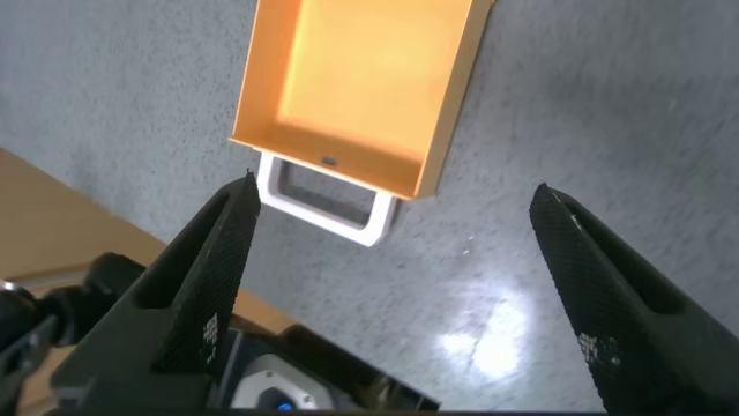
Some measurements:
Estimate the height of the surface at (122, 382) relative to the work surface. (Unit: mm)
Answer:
300mm
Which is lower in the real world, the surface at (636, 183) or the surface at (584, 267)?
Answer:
The surface at (636, 183)
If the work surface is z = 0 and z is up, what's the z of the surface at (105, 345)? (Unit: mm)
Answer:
298mm
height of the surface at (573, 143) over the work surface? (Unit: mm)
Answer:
0mm
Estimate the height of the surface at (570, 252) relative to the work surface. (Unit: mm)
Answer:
226mm
